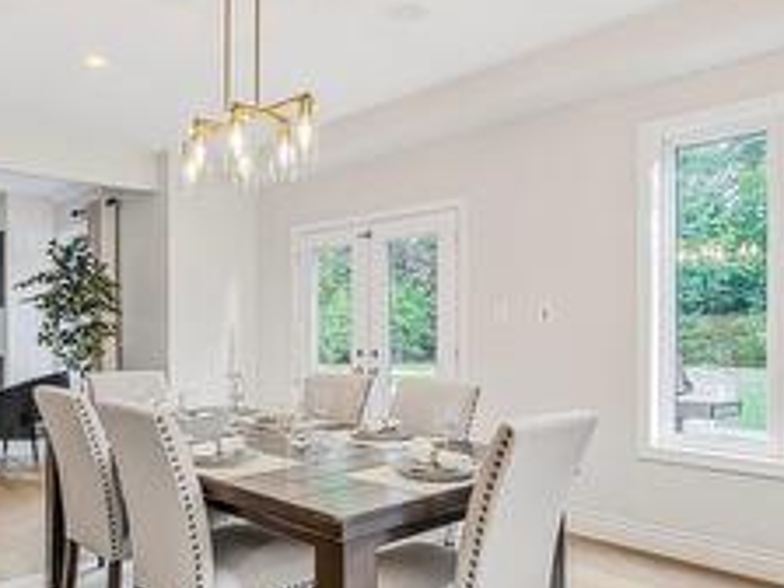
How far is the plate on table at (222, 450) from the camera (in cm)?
257.6
